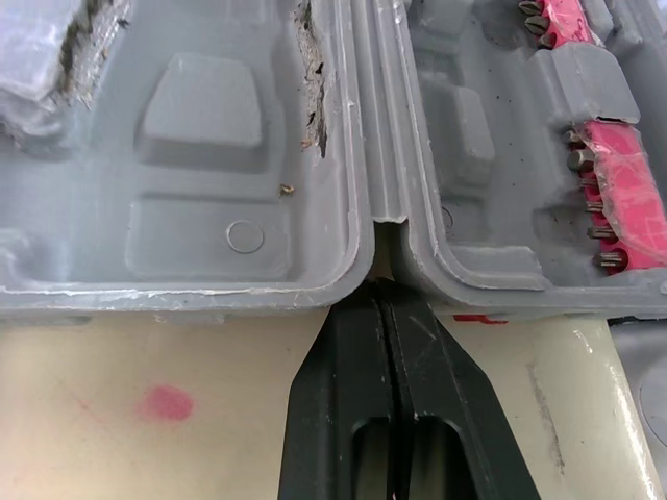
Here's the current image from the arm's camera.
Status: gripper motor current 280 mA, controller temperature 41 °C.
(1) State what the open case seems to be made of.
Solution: The open case seems to be made of molded plastic.
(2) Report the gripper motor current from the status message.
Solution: 280 mA
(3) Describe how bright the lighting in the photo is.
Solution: Fairly bright
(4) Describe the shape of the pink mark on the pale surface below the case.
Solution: A rough oval blotch
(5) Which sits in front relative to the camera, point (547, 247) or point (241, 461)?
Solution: point (241, 461)
